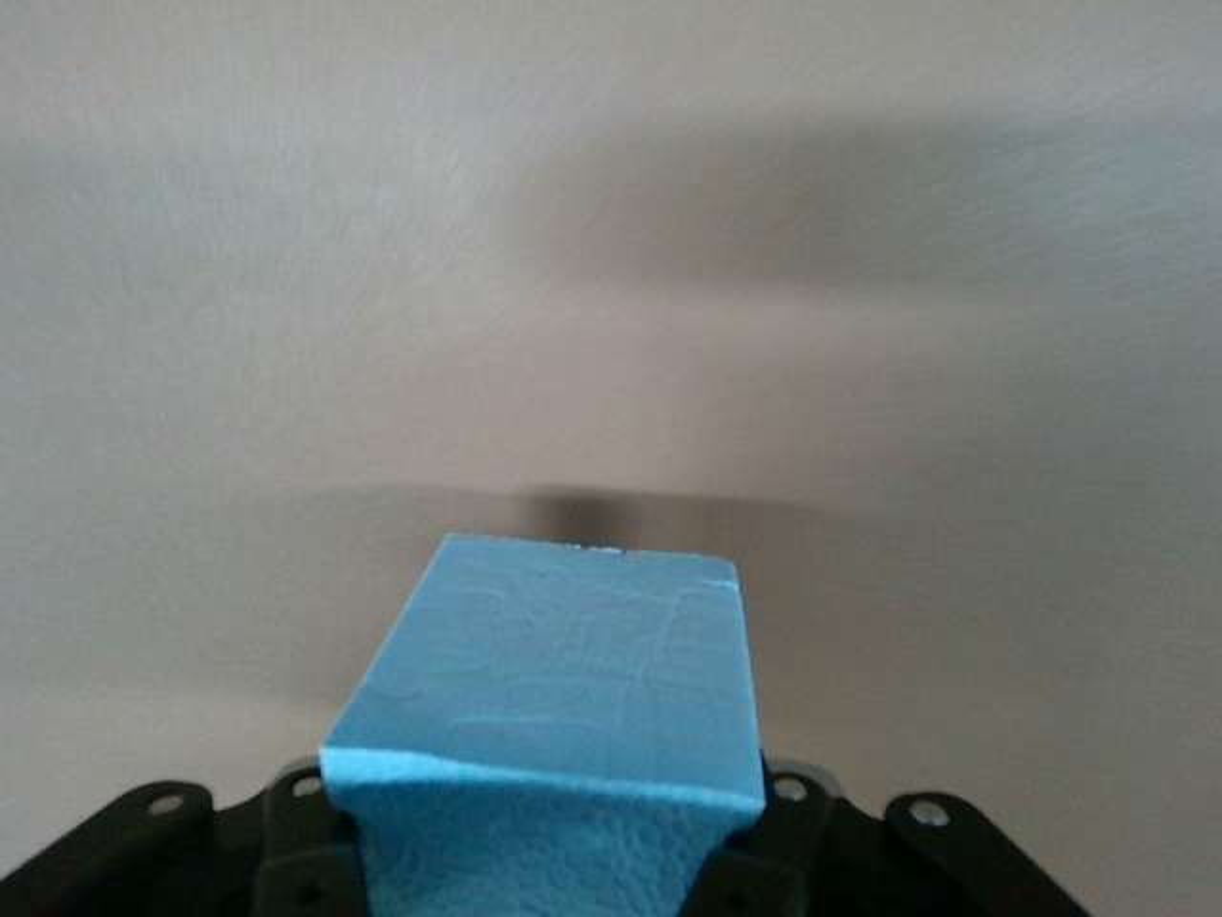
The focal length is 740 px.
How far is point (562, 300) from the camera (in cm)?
16.2
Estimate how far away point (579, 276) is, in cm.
16.0
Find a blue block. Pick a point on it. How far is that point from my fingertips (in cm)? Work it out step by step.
Where the fingertips would meet: at (570, 746), depth ≈ 16.4 cm
Blue block: at (541, 749), depth ≈ 10.5 cm
Forward = object depth − fingertip depth = 10.5 − 16.4 = -5.9 cm
Right of the fingertips ≈ 0.0 cm
Down from the fingertips ≈ -2.2 cm
Distance = √(forward² + right² + down²) = √((-5.9)² + 0.0² + (-2.2)²) = 6.3 cm
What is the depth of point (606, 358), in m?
0.165
